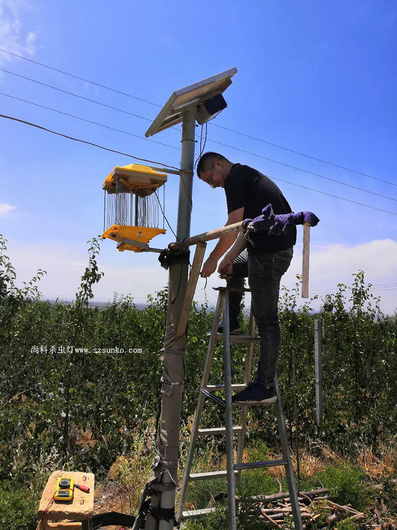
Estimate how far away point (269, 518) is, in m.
2.951
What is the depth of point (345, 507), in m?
3.287
